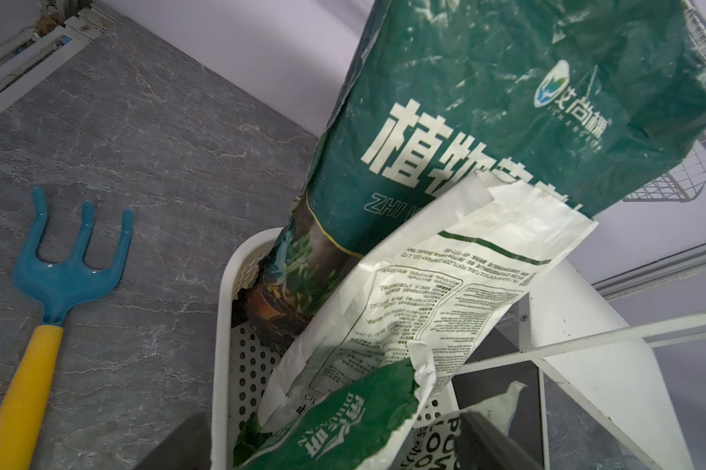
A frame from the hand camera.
Question: how far forward along the gripper's axis is the white basket @ [246, 361] relative to the finger tips
Use cm.
Answer: 16.6

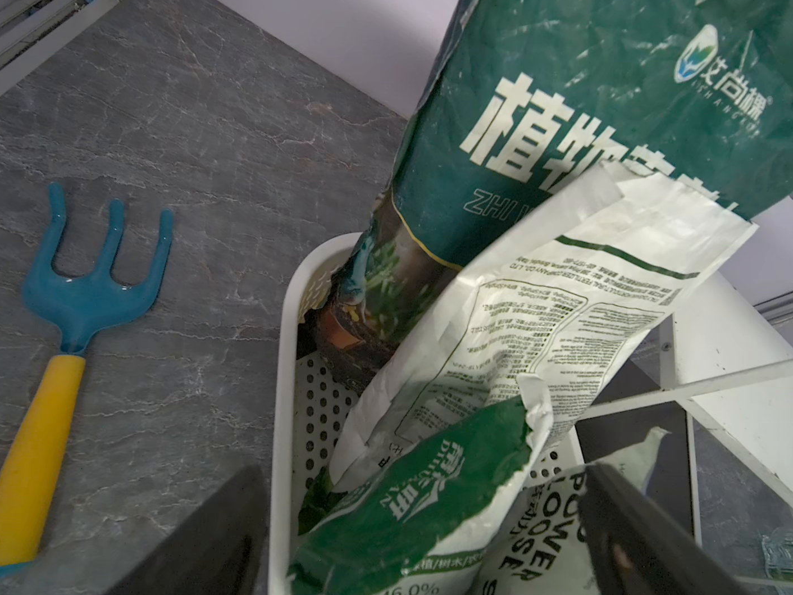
Question: how far forward along the gripper's axis is the white basket @ [313, 402] relative to the finger tips
Use cm.
Answer: 16.6

